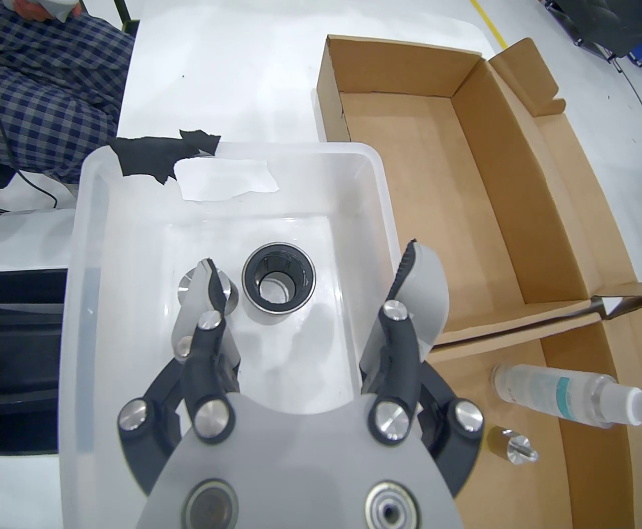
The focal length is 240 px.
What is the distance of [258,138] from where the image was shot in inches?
11.05

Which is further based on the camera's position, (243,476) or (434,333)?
(434,333)

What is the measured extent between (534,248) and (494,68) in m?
0.246

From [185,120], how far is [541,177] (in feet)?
1.328

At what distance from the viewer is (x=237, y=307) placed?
227 millimetres

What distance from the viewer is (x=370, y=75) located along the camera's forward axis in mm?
297

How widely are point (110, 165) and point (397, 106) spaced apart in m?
0.335

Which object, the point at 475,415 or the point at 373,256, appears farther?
the point at 373,256

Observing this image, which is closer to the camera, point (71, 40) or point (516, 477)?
point (516, 477)

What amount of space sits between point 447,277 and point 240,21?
45.3cm

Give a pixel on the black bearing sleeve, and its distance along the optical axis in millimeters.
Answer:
(302,277), 174 millimeters

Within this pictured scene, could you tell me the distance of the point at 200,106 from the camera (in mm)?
282

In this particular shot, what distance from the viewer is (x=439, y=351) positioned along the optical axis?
17.1 cm

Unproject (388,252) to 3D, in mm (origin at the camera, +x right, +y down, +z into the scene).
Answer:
(52, -2, 159)

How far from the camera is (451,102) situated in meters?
0.340

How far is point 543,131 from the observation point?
0.381 meters

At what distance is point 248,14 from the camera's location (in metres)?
0.339

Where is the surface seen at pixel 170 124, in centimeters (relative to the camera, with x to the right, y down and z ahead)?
(-16.1, -14.9, 27.0)
